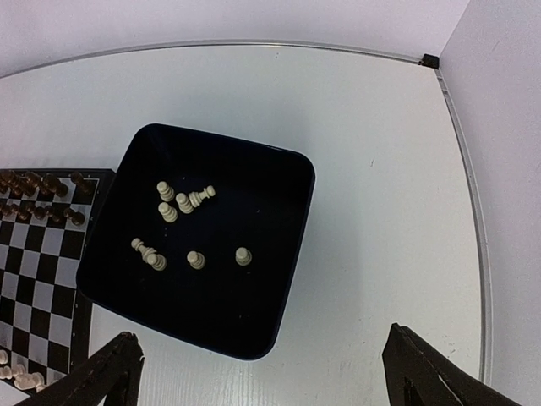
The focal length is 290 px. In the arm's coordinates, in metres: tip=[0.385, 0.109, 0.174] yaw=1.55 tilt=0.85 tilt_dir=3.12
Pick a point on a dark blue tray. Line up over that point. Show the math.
Dark blue tray: at (224, 308)
Where the gripper would land: (265, 329)
Offset right in the picture ≈ -0.038 m
Offset up in the picture ≈ 0.020 m
Picture right, in the arm's axes = (cos(yaw), sin(yaw)) = (cos(1.55), sin(1.55)) = (0.021, 1.000)
Picture up, in the arm's axes = (-sin(yaw), cos(yaw)) = (-1.000, 0.021)
Move = offset right × picture right + offset up × picture up = -0.038 × (0.021, 1.000) + 0.020 × (-1.000, 0.021) = (-0.021, -0.038) m
New position = tip + move = (0.385, 0.109) + (-0.021, -0.038) = (0.364, 0.071) m
Distance to move = √((-0.021)² + (-0.038)²) = 0.043 m
Lined up already (within 0.02 m)? 0.043 ≥ 0.02, so no
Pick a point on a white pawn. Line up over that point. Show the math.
White pawn: at (166, 192)
Where the gripper would land: (265, 329)
Offset right in the picture ≈ -0.099 m
Offset up in the picture ≈ 0.134 m
Picture right, in the arm's axes = (cos(yaw), sin(yaw)) = (cos(1.55), sin(1.55)) = (0.021, 1.000)
Picture up, in the arm's axes = (-sin(yaw), cos(yaw)) = (-1.000, 0.021)
Move = offset right × picture right + offset up × picture up = -0.099 × (0.021, 1.000) + 0.134 × (-1.000, 0.021) = (-0.136, -0.096) m
New position = tip + move = (0.385, 0.109) + (-0.136, -0.096) = (0.249, 0.013) m
Distance to move = √((-0.136)² + (-0.096)²) = 0.166 m
Lined up already (within 0.02 m)? 0.166 ≥ 0.02, so no
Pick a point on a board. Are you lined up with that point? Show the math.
Board: at (46, 315)
Where the gripper would land: (265, 329)
Offset right in the picture ≈ -0.242 m
Offset up in the picture ≈ -0.005 m, after correcting for the viewing angle (in raw pixels, the point is above the landing spot)
Picture right, in the arm's axes = (cos(yaw), sin(yaw)) = (cos(1.55), sin(1.55)) = (0.021, 1.000)
Picture up, in the arm's axes = (-sin(yaw), cos(yaw)) = (-1.000, 0.021)
Move = offset right × picture right + offset up × picture up = -0.242 × (0.021, 1.000) + (-0.005) × (-1.000, 0.021) = (0.000, -0.242) m
New position = tip + move = (0.385, 0.109) + (0.000, -0.242) = (0.385, -0.133) m
Distance to move = √(0.000² + (-0.242)²) = 0.242 m
Lined up (within 0.02 m)? 0.242 ≥ 0.02, so no
